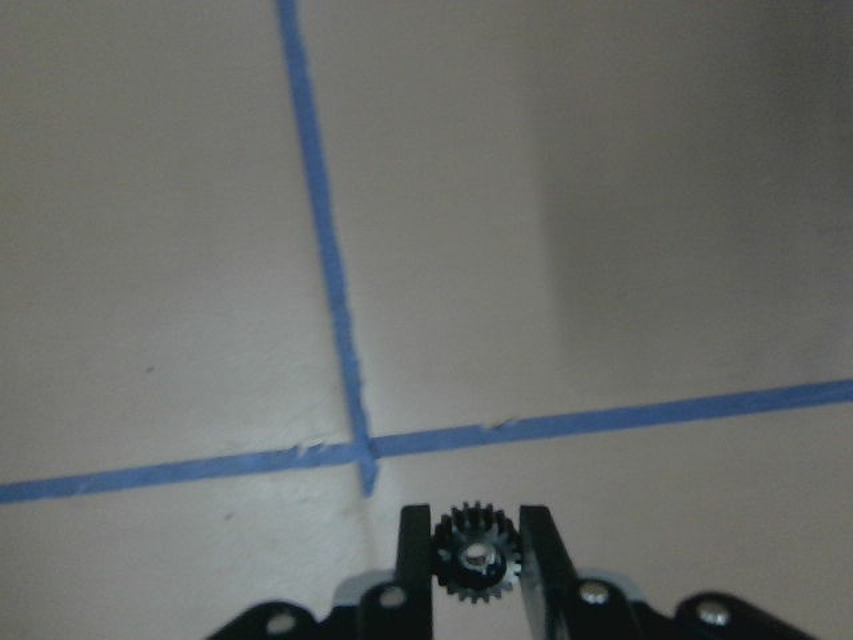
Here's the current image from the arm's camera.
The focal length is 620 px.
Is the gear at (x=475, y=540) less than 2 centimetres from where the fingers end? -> yes
